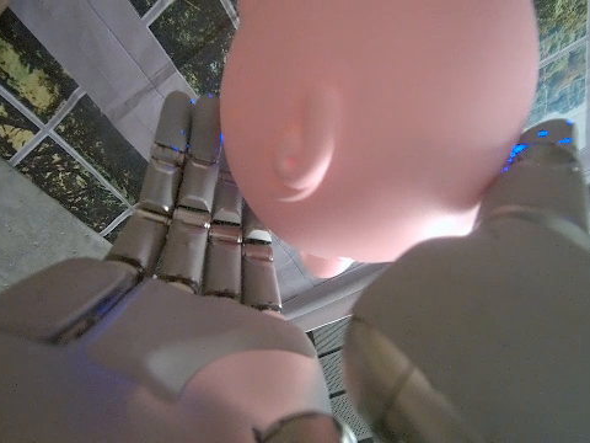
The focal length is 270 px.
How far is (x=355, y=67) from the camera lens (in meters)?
0.077

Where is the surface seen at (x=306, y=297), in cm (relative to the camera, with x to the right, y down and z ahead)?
(3.2, 21.4, 84.0)

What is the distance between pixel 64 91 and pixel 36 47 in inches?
2.41

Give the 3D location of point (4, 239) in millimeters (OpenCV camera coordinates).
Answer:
(-501, 28, 426)

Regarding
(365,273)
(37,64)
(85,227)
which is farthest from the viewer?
(365,273)

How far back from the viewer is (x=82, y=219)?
0.568 metres

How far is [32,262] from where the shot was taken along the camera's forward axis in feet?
1.492

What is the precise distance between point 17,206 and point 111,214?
0.503 feet

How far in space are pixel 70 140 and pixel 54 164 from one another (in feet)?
0.216

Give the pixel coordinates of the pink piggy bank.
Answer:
[381,117]

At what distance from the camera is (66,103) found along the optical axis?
443 mm

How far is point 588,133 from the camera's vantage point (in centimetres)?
58.1

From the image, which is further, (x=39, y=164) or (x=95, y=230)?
(x=95, y=230)

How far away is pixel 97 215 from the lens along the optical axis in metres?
0.568

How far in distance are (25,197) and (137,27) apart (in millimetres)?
371

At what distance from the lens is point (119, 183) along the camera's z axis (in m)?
0.531

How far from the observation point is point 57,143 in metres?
0.476

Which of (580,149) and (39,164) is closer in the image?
(39,164)
